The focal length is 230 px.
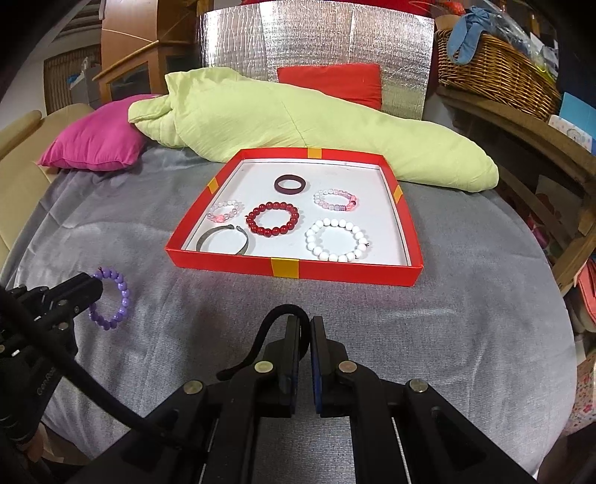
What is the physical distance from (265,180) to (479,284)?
1.134 feet

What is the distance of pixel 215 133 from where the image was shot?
0.377m

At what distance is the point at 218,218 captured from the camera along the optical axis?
0.925ft

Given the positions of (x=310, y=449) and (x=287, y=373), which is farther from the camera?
(x=310, y=449)

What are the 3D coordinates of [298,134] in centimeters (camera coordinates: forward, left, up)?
(37.3, 0.7, 23.4)

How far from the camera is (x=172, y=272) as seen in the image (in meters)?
0.228

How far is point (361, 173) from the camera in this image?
0.360 metres

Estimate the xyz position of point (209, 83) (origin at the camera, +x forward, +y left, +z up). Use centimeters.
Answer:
(37.6, 21.2, 41.1)

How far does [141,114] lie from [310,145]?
16.77 inches

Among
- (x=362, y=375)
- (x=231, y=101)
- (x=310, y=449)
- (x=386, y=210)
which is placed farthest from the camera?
(x=231, y=101)

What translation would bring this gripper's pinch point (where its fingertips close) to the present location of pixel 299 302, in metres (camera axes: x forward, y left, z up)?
(0.074, 0.003, 0.001)

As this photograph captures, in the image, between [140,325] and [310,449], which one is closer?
[310,449]

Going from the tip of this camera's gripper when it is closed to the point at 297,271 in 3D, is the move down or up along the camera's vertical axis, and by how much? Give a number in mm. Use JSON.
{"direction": "up", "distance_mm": 28}

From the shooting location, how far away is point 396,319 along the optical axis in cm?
18.9

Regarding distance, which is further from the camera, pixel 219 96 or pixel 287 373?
pixel 219 96

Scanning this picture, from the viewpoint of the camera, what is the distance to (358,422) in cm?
5.2

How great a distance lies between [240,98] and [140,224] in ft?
0.977

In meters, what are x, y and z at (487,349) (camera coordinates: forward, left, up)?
(0.160, -0.186, -0.087)

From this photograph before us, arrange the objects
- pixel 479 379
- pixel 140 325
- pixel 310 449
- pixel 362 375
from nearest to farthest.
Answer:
pixel 362 375 → pixel 310 449 → pixel 479 379 → pixel 140 325

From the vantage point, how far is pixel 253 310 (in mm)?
197

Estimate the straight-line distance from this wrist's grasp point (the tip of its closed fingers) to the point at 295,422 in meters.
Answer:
0.078

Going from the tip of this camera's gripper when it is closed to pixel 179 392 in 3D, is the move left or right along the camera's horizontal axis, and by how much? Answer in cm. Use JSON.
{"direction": "left", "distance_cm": 4.3}

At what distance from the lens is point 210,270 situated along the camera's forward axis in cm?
22.9

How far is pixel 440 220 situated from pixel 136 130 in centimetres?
70.1

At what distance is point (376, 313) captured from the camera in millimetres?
194

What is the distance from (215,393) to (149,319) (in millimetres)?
168
